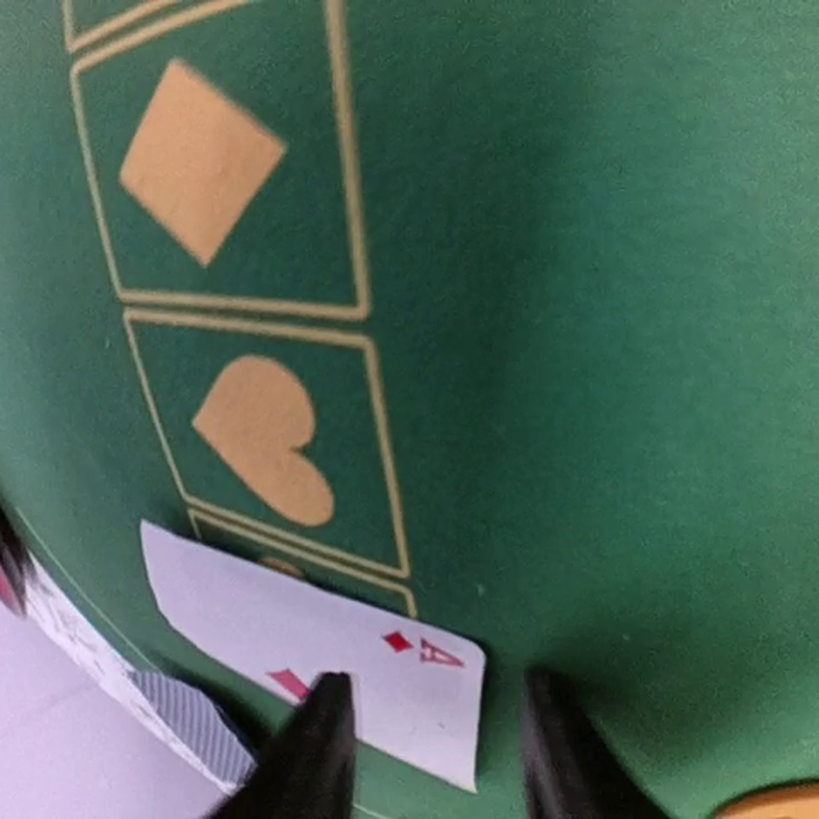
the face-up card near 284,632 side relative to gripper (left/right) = left
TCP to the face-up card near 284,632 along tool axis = 23 millimetres
